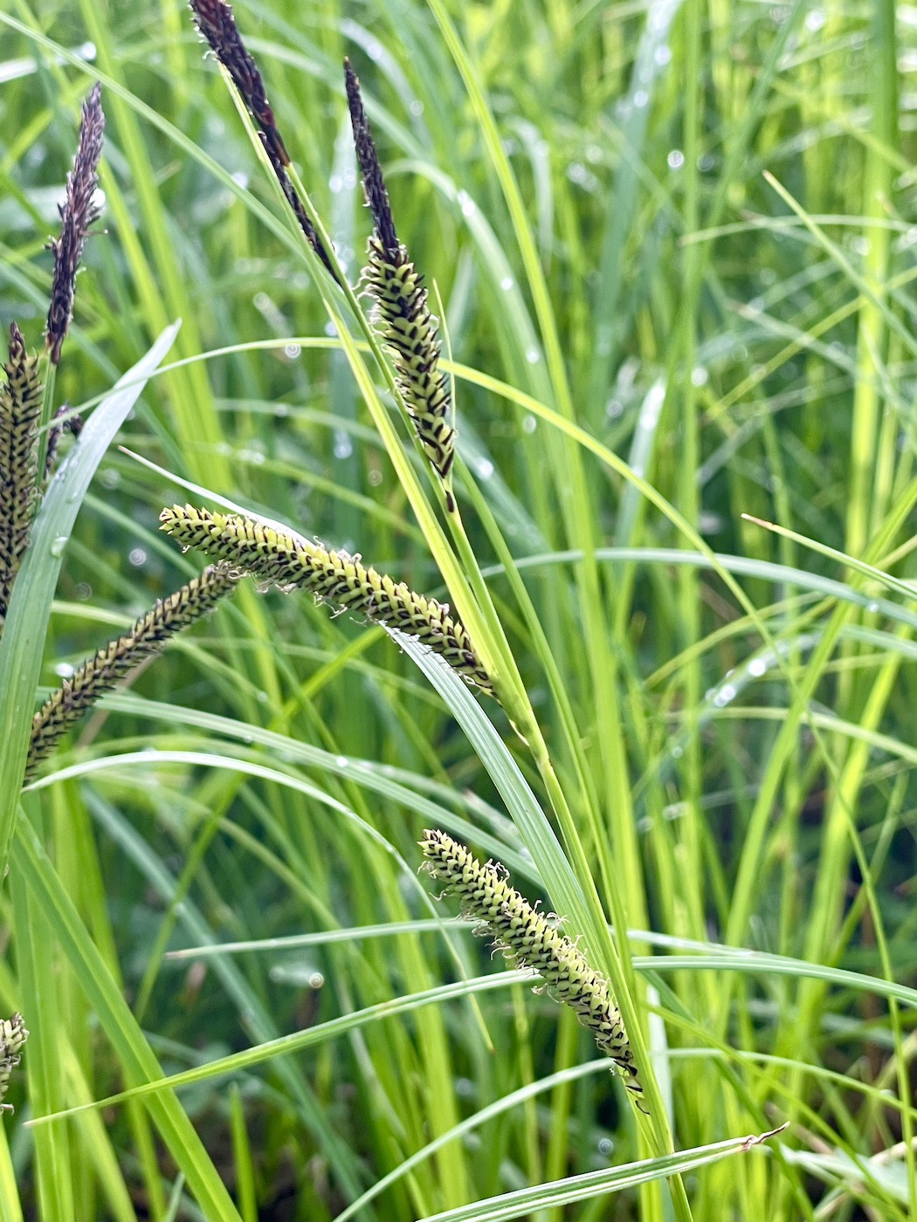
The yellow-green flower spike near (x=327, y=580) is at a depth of 161 millimeters.
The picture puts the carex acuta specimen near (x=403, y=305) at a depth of 158 millimeters.
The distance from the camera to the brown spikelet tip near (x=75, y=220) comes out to 179 millimeters.
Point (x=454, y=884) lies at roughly 164 millimeters from the camera.
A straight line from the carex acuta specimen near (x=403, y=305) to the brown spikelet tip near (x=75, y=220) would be 43 millimeters long.
